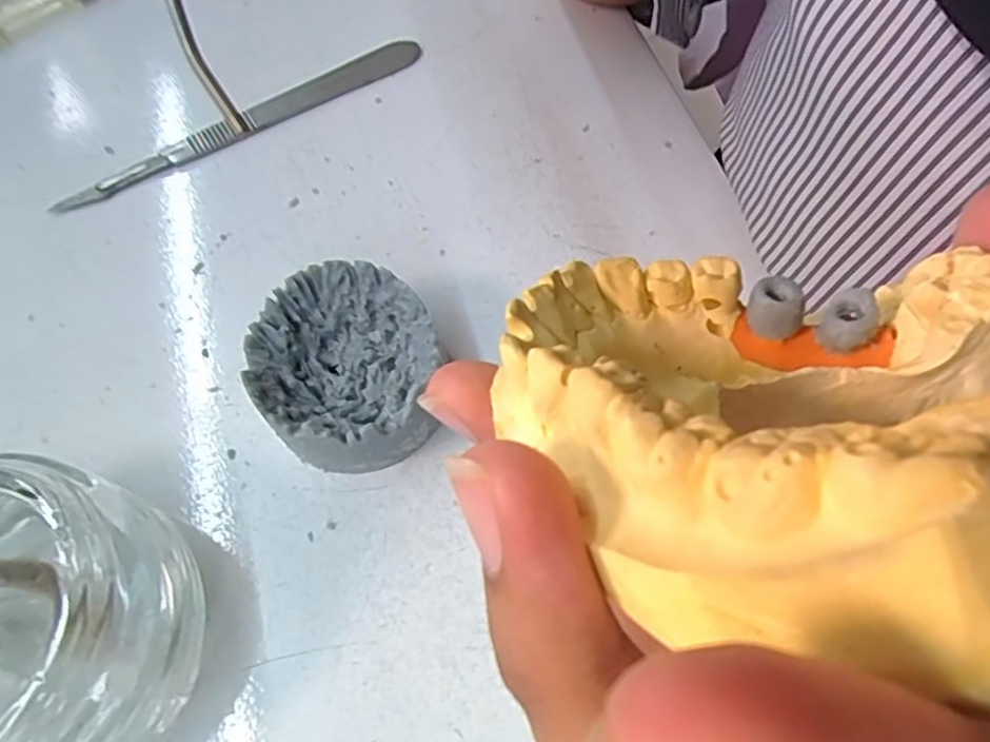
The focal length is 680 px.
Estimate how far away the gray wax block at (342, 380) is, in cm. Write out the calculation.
Edges: (346, 260), (346, 474)
Real span ≈ 5.9 cm
Span in pixels = 474 − 260 = 214 px
Depth = focal length × real span / span in pixels = 680 × 5.9 / 214 = 18.7 cm
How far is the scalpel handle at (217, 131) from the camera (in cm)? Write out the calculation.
Edges: (49, 211), (418, 47)
Real span ≈ 14.7 cm
Span in pixels = √((418 − 49)² + (211 − 47)²) = 404 px
Depth = focal length × real span / span in pixels = 680 × 14.7 / 404 = 24.7 cm
